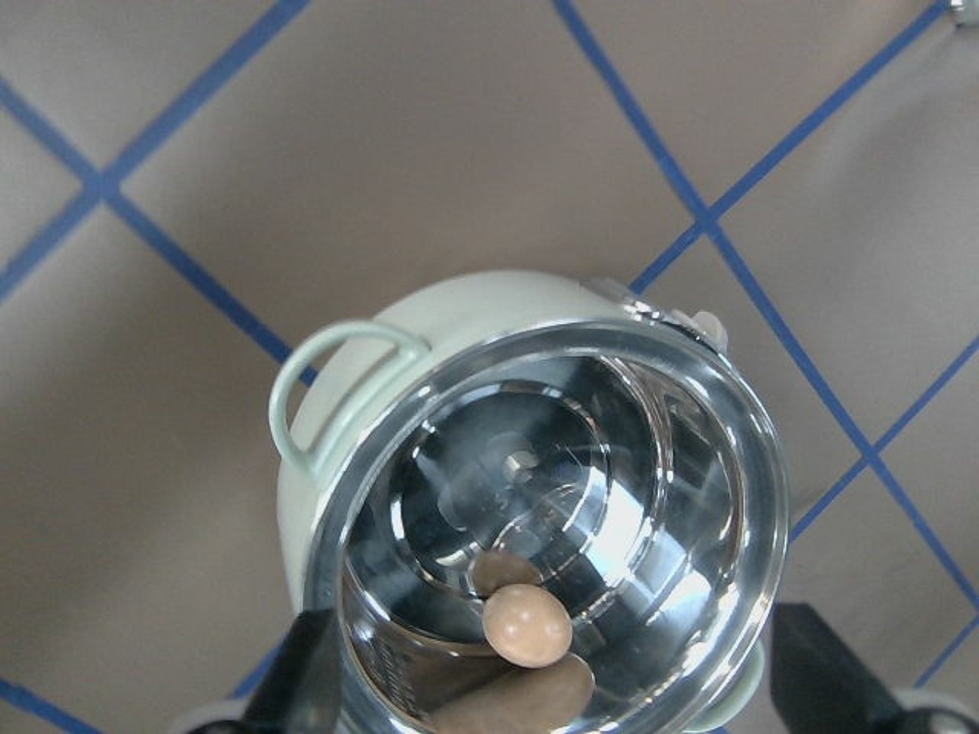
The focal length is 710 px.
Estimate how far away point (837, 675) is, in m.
0.117
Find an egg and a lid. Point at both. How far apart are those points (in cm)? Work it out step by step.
Egg: pixel (525, 623), depth ≈ 37.1 cm
Lid: pixel (586, 459), depth ≈ 42.7 cm
Difference in the image plane ≈ 8.8 cm
Depth difference = 42.7 − 37.1 = 5.6 cm
Straight-line distance = √(difference in the image plane² + depth difference²) = √(8.8² + 5.6²) = 10.4 cm
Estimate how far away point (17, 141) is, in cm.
35.1
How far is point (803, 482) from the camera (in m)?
0.546
